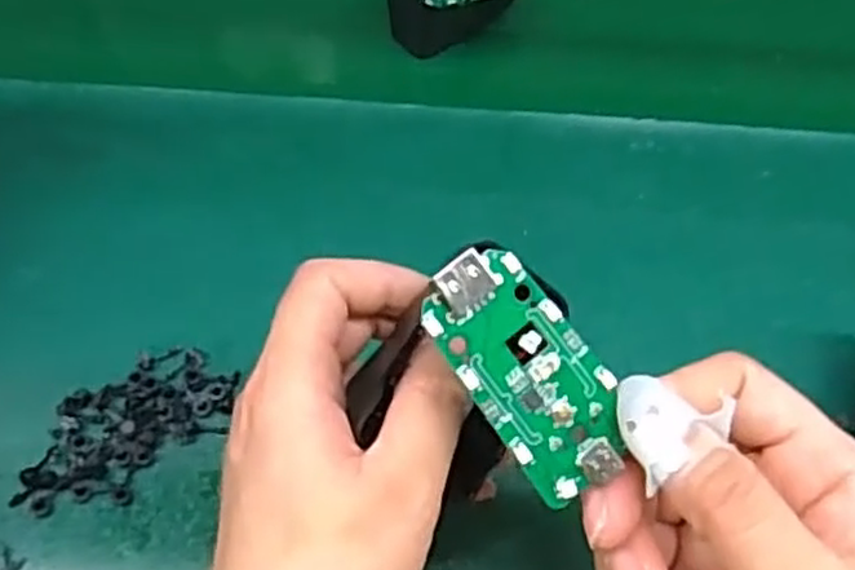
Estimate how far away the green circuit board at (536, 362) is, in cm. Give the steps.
Edge pixels: (450, 260), (607, 478)
Actual size ≈ 6.6 cm
Apparent size = √((607 − 450)² + (478 − 260)²) = 269 px
Focal length ≈ 890 px
Distance = focal length × actual size ÷ apparent size = 890 × 6.6 ÷ 269 = 21.8 cm
